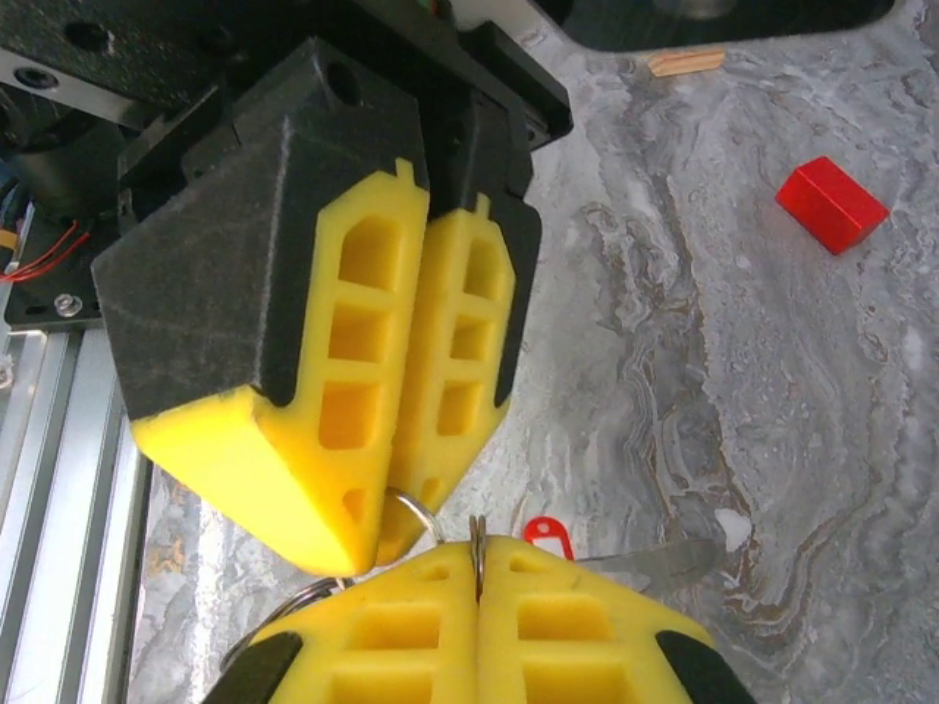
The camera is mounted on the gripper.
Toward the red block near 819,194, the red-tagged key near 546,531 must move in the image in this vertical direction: up.
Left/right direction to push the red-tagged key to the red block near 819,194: right.
